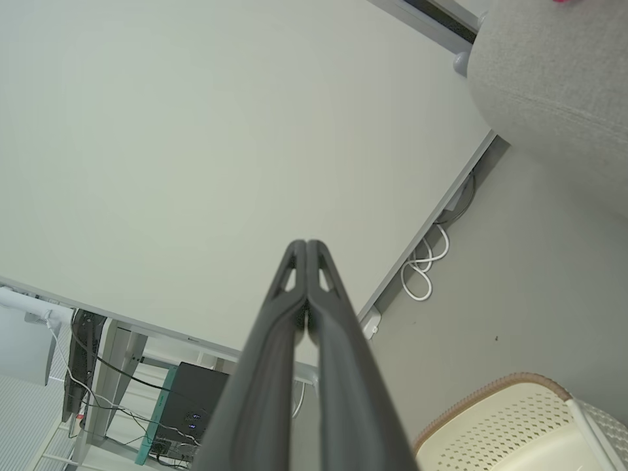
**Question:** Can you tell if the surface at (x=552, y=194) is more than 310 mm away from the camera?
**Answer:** Yes

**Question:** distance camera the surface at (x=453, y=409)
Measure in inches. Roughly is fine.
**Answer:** 18 in

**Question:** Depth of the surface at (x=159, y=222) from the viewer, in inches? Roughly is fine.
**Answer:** 30 in

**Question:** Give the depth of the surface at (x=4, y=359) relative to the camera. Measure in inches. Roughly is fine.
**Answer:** 40 in

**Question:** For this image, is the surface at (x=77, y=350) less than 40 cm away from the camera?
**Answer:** No

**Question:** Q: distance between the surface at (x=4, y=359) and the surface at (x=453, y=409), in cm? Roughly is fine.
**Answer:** 139 cm

